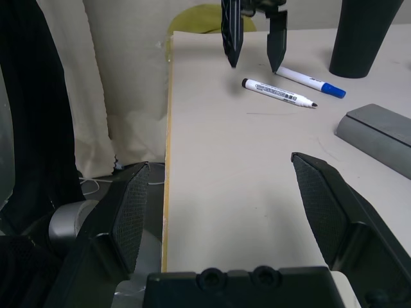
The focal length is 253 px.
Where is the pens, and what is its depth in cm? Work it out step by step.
Pixel: (279, 94)
Edge pixels: (242, 82), (316, 106)
Apparent span = √((316 − 242)² + (106 − 82)²) = 78 px
Actual span ≈ 11.7 cm
Depth = focal length × actual span ÷ apparent span = 253 × 11.7 ÷ 78 = 37.9 cm
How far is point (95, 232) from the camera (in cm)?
7.9
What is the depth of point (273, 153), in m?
0.268
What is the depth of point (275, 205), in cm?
21.3
